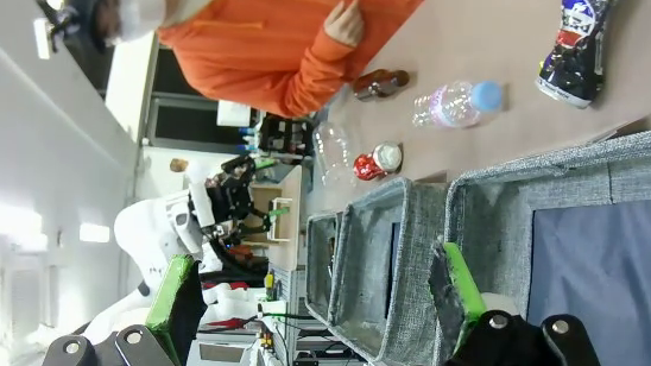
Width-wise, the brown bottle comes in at 2 in.
